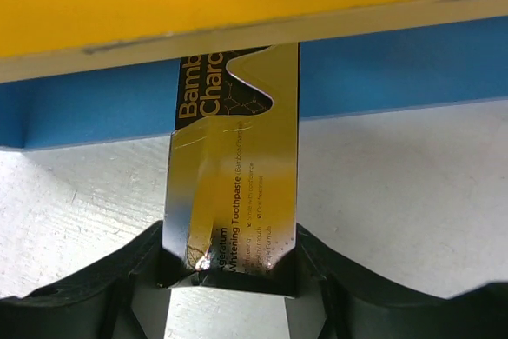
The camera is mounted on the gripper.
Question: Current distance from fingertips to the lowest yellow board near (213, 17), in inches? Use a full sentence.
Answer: From the end effector fingertips to the lowest yellow board near (213, 17) it is 3.9 inches.

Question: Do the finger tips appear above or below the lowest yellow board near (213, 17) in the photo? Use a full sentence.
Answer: In the photo, the finger tips are below the lowest yellow board near (213, 17).

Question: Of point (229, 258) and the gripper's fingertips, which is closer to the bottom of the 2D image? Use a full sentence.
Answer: Point (229, 258) is closer to the bottom edge than the gripper's fingertips.

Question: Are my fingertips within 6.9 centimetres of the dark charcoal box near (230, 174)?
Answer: Yes

